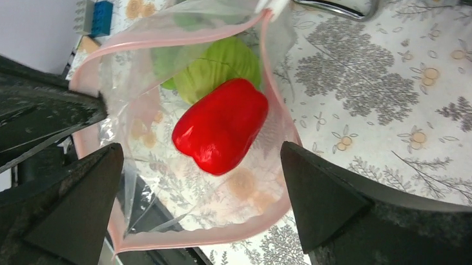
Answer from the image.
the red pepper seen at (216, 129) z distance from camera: 23.6 cm
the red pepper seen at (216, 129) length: 8.8 cm
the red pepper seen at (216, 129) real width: 6.2 cm
